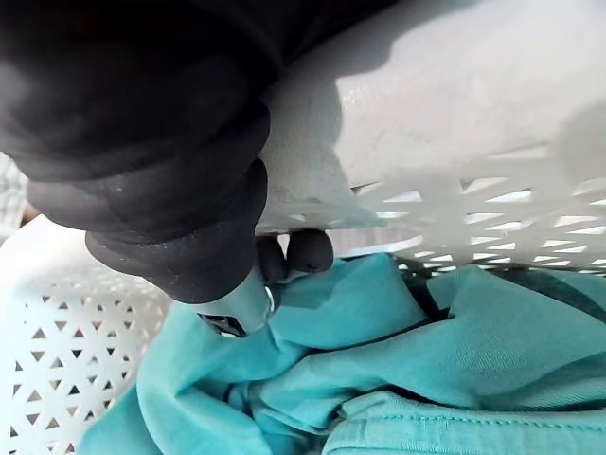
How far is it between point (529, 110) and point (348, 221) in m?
0.06

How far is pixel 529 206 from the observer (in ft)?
0.26

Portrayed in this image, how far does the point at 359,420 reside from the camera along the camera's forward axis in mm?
105

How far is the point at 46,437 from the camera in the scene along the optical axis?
149mm

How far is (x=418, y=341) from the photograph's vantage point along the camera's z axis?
4.17 inches

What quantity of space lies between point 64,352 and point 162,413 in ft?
0.31

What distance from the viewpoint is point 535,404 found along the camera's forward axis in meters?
0.09

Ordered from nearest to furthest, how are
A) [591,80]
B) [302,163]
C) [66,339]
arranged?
[591,80] < [302,163] < [66,339]

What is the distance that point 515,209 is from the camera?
8.0 cm

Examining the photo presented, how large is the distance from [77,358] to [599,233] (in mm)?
248

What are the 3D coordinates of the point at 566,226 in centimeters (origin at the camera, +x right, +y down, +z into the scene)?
(8.2, -0.4, 8.6)

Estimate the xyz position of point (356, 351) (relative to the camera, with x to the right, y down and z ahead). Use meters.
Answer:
(0.024, 0.045, 0.114)

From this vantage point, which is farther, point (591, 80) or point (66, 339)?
point (66, 339)

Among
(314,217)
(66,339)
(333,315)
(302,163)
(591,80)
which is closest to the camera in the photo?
(591,80)

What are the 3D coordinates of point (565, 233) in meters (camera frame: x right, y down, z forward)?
(0.086, -0.002, 0.090)

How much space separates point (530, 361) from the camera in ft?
0.31

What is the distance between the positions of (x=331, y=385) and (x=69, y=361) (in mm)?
155

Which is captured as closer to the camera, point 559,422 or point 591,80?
point 591,80

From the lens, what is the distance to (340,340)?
4.80 inches

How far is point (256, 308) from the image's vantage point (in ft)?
0.30

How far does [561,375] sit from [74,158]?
0.14 meters

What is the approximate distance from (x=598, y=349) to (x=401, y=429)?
0.229 ft
